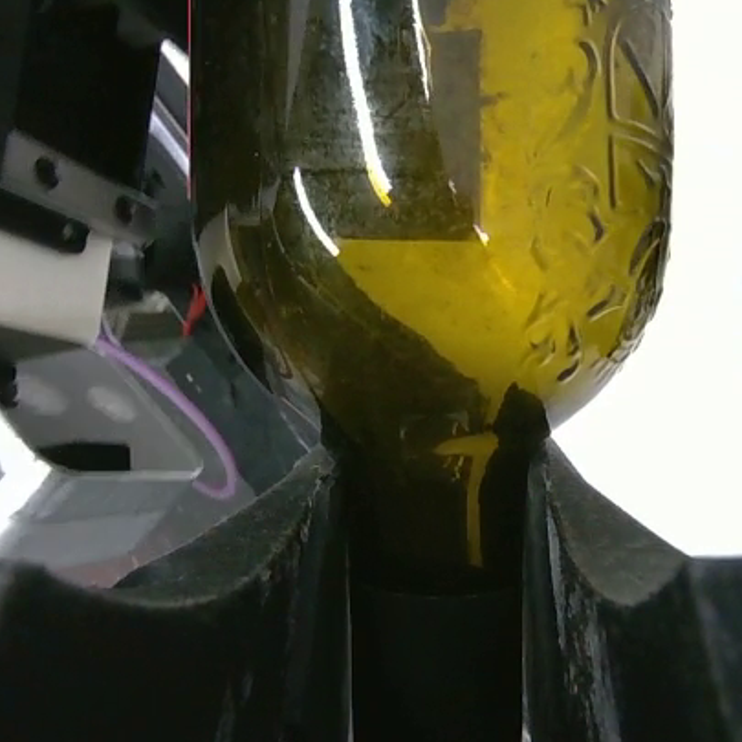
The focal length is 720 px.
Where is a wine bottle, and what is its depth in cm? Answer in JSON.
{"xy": [435, 77], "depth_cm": 9.0}
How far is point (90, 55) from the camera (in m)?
0.149
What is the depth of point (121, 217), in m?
0.154
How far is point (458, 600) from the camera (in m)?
0.107
